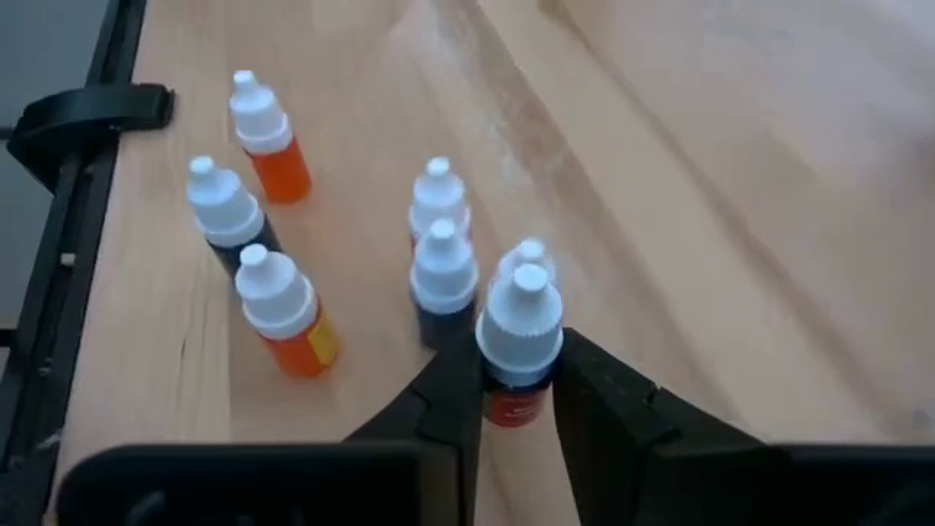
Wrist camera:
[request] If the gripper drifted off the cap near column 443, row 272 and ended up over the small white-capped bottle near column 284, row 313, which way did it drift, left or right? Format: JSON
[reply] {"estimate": "left"}
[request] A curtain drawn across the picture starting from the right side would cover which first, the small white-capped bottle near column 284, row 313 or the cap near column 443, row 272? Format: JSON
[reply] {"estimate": "the cap"}
